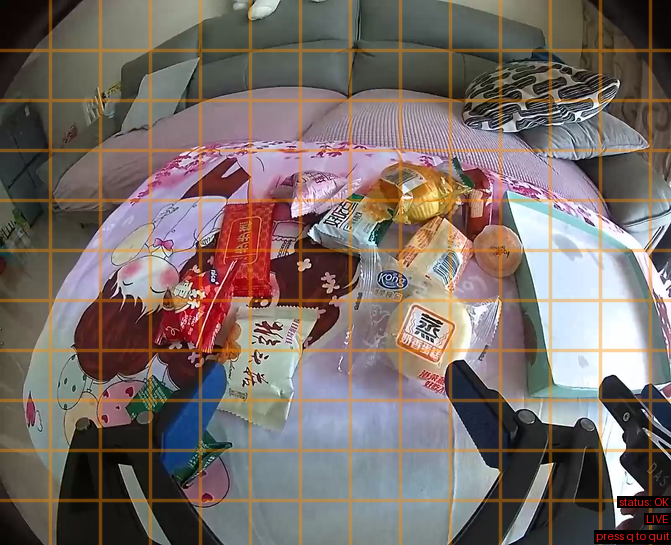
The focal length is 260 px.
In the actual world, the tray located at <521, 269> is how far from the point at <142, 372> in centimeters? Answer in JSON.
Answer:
{"estimate_cm": 34.4}
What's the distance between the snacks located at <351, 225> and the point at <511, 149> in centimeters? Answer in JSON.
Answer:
{"estimate_cm": 43.9}
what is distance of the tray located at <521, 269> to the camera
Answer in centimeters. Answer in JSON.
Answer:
{"estimate_cm": 19.2}
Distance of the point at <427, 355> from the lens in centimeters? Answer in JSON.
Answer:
{"estimate_cm": 13.5}
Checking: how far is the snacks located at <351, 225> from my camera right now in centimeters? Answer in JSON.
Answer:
{"estimate_cm": 21.5}
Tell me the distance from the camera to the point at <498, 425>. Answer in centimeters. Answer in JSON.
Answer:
{"estimate_cm": 6.1}
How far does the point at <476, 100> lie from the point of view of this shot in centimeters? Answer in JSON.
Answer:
{"estimate_cm": 39.2}
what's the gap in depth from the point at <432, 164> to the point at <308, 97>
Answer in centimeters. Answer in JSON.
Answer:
{"estimate_cm": 31.5}
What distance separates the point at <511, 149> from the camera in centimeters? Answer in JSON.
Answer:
{"estimate_cm": 36.9}
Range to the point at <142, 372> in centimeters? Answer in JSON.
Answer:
{"estimate_cm": 16.3}
